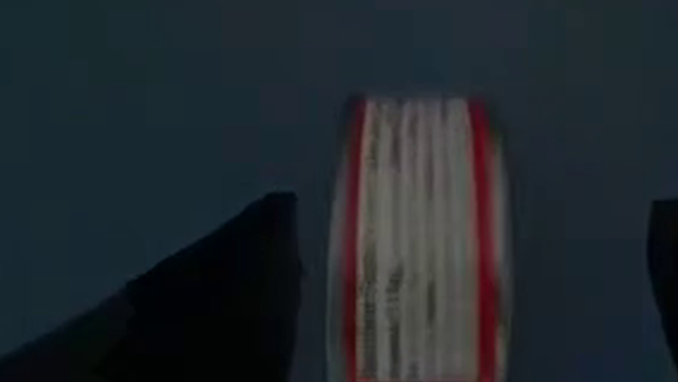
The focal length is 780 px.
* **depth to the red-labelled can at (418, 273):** 14.4 cm
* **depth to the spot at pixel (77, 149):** 25.0 cm
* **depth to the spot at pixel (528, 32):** 24.2 cm
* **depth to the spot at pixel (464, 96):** 23.8 cm
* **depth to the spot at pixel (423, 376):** 14.4 cm
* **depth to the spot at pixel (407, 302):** 14.3 cm
